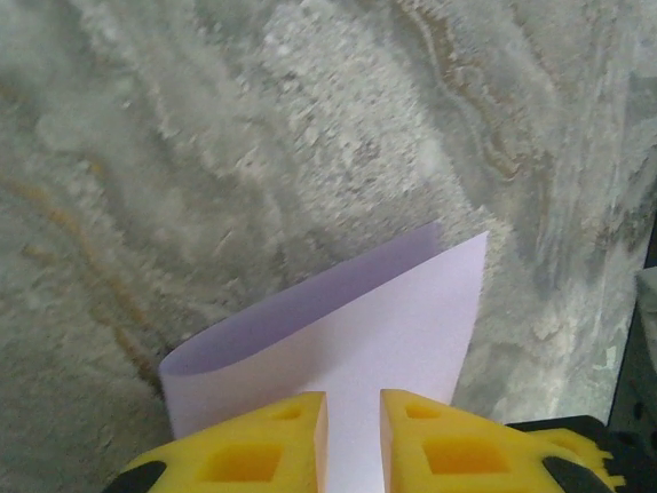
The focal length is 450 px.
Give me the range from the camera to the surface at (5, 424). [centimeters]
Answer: 7.2cm.
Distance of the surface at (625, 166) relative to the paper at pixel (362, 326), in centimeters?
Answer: 25.8cm.
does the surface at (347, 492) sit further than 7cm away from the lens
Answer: Yes.
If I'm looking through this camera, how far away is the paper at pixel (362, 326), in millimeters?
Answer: 127mm.
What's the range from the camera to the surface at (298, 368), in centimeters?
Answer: 11.3cm.
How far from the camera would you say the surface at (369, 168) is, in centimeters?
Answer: 11.9cm.
